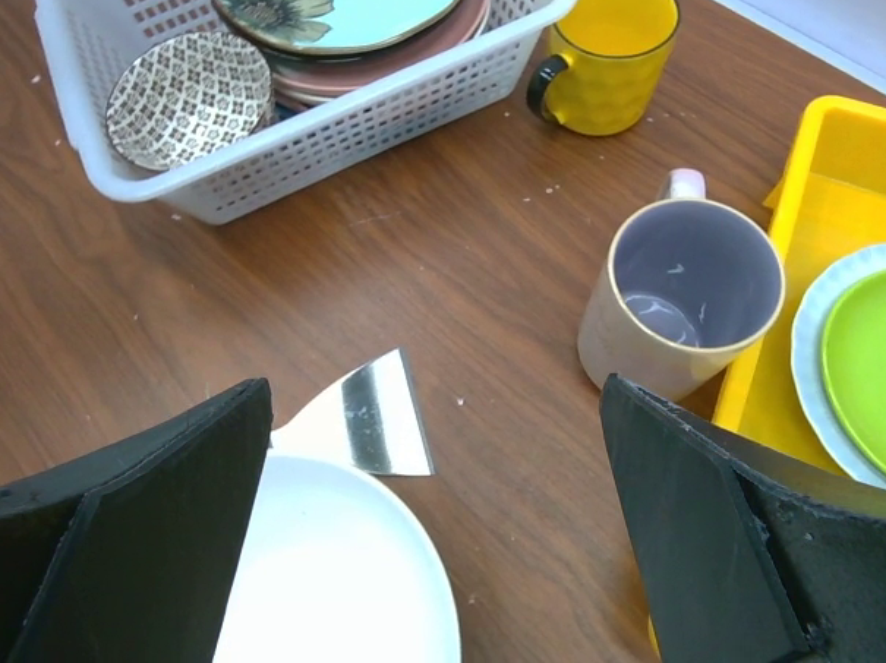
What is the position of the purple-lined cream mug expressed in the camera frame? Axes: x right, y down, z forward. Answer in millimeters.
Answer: 153, -19, 352
